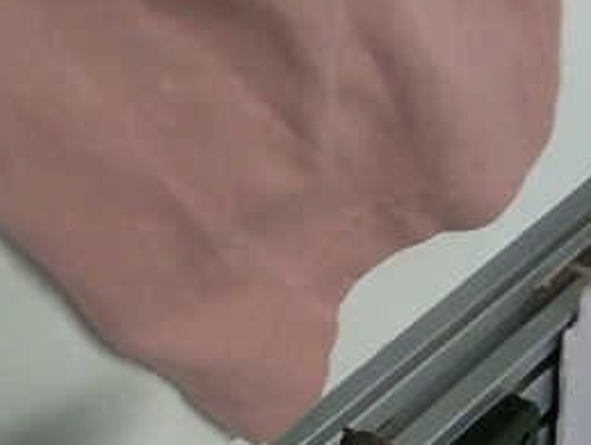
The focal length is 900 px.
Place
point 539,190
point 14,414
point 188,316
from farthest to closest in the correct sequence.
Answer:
point 539,190 → point 188,316 → point 14,414

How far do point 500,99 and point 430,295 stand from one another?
6.3cm

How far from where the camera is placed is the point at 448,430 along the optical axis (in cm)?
31.5

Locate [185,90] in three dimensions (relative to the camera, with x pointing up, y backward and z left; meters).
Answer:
(0.025, -0.173, 0.021)

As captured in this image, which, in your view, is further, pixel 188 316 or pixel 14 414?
pixel 188 316

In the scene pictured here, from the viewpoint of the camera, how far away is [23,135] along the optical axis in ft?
0.499

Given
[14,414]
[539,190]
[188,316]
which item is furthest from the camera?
[539,190]

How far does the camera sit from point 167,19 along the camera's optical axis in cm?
16.5

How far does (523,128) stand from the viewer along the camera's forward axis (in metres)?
0.254

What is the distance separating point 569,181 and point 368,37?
14.7 cm

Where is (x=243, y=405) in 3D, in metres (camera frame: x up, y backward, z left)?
(-0.044, -0.213, 0.013)

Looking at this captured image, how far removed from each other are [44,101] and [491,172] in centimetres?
12.8

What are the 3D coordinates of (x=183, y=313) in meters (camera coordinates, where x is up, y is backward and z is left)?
(-0.020, -0.193, 0.024)

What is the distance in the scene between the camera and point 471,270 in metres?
0.289

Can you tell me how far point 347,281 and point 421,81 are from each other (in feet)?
0.184

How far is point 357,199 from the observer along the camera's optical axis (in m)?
0.224

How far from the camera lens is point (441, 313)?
29.9 cm

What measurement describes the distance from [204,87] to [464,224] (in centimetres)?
9.8

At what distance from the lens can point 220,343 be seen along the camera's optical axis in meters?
0.202

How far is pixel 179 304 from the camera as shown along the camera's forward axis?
0.190m

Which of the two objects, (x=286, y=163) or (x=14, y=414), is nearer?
(x=14, y=414)

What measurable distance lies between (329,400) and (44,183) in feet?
0.426

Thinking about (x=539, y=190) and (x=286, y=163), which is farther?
(x=539, y=190)
